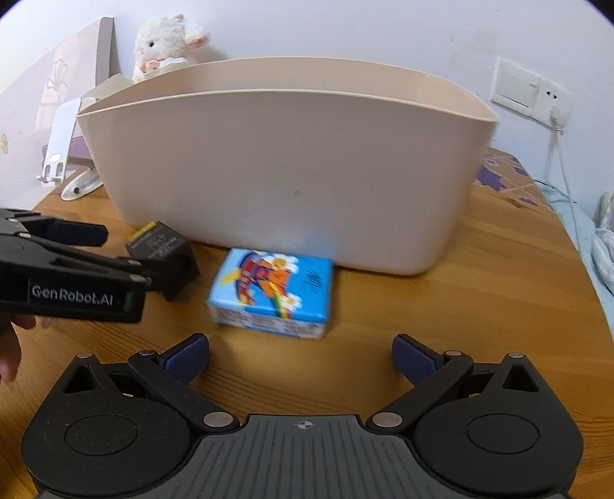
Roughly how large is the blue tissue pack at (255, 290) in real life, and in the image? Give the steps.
Actual size: about 6.6 cm
Opposite edges: (212, 285), (329, 300)
Size in pixels = sqrt((329 - 212)^2 + (300 - 285)^2) = 118 px
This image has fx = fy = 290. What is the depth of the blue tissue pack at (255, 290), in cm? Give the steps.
Distance = focal length * actual size / size in pixels = 290 * 6.6 / 118 = 16.2 cm
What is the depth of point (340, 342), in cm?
15.8
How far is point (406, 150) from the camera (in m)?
0.108
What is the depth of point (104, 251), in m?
0.207
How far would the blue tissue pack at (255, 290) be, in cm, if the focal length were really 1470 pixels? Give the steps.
Distance = focal length * actual size / size in pixels = 1470 * 6.6 / 118 = 82.2 cm
